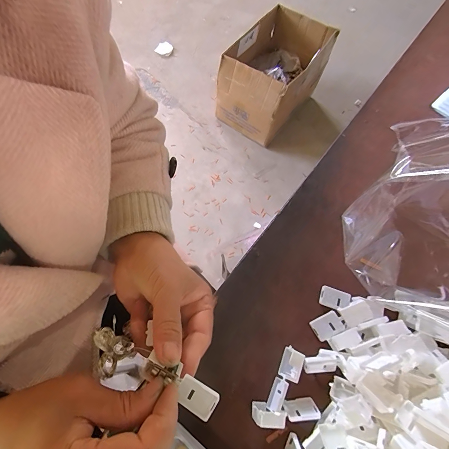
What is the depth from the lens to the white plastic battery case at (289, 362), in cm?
26.1
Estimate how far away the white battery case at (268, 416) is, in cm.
24.5
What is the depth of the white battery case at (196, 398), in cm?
19.5
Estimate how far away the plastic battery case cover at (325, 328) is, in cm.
27.6
